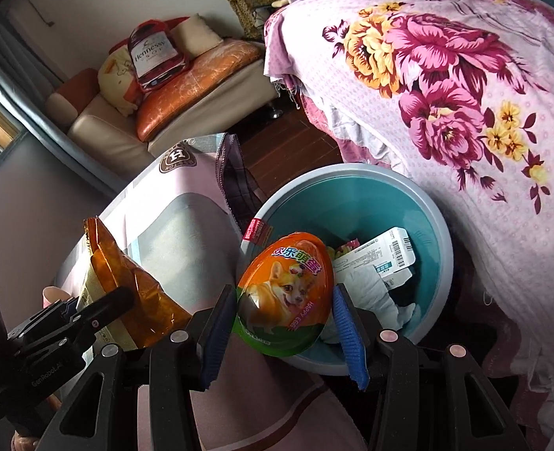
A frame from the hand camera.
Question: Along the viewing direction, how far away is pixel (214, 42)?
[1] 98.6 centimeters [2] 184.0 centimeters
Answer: [1]

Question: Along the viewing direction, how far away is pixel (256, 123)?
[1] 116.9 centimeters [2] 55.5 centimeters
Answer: [1]

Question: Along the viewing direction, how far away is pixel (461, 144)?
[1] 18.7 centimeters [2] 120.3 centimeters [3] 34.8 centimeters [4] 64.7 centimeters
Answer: [1]

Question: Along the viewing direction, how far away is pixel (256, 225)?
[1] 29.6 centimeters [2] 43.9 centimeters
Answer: [1]

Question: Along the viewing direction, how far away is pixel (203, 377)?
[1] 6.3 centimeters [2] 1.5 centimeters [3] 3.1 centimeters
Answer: [1]

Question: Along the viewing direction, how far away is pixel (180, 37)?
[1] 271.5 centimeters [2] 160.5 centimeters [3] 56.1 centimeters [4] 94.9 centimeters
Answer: [4]

